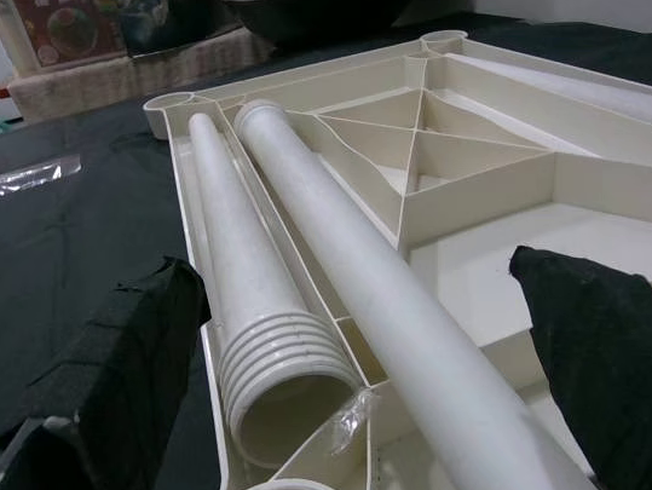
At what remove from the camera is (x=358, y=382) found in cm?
15.1

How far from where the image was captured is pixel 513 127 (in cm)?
38.1

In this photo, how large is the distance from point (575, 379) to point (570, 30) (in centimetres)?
67.2

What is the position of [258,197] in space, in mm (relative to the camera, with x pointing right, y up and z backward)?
(-42, 29, -304)

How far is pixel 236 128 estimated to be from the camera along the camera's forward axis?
15.22 inches

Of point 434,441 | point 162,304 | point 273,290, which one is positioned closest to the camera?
point 162,304

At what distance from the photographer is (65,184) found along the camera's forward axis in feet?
1.378

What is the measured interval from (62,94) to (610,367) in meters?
0.996

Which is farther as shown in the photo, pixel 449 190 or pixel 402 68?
pixel 402 68

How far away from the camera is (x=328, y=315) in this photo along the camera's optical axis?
0.620ft

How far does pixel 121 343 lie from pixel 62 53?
0.991 m

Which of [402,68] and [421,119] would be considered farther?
[402,68]

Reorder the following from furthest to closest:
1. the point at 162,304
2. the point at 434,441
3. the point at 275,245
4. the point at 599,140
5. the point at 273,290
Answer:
the point at 599,140
the point at 275,245
the point at 273,290
the point at 434,441
the point at 162,304

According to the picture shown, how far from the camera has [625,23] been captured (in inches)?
22.39

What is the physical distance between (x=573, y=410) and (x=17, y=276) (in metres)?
0.320

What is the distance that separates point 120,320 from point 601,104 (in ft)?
1.178

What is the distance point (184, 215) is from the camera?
11.06 inches

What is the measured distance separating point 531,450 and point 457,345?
0.120ft

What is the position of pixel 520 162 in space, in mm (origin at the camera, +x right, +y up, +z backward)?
(114, 48, -286)

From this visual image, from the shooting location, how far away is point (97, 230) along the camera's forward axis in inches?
13.30

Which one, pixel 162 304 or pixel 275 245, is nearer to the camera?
pixel 162 304

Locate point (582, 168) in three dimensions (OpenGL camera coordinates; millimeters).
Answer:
(150, 45, -284)

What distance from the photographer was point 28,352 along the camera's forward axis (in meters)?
0.240
